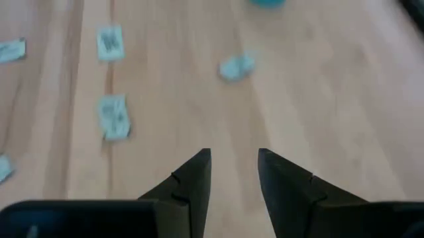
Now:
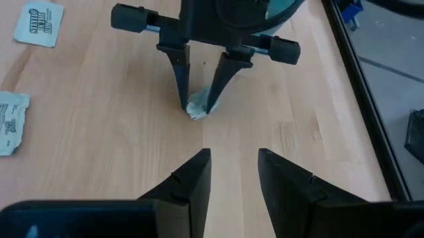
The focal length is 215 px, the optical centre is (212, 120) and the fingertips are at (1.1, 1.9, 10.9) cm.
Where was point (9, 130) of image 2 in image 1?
[120, 120]
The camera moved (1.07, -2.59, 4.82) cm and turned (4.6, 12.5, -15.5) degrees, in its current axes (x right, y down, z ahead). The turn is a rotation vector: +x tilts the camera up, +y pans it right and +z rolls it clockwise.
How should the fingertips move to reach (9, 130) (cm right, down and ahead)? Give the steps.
Same point in image 1: (120, 120)
Lens distortion: small
Corrected for the turn = (120, 120) rotated by (-4.6, -12.5, 15.5) degrees = (60, 104)
Shift in x = 60 − 9 = 51 px
Pixels from centre = 60 − 212 = -152 px
Depth = (focal length × move right − pixels from centre × move ahead) / shift = (215 × 1.07 − (-152) × 4.82) / 51 = (230.05 − (-732.64)) / 51 = 962.69 / 51 = 18.9 cm
Right of the camera ≈ -18.1 cm
Down from the camera ≈ 0.9 cm
Offset = (right, down, depth) − fingertips = (-18.1, 0.9, 18.9) − (1.1, 1.9, 10.9) = (-19.2, -1.0, 8.0) cm
Between the fingers? no
